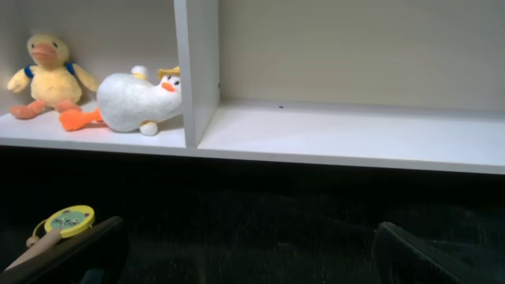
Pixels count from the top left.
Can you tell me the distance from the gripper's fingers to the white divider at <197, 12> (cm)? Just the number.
25.9

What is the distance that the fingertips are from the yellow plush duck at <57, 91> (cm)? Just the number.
41.3

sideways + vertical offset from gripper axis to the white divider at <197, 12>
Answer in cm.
left: 6.3, then up: 6.8

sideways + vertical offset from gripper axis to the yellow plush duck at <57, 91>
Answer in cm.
left: 29.1, then down: 3.7

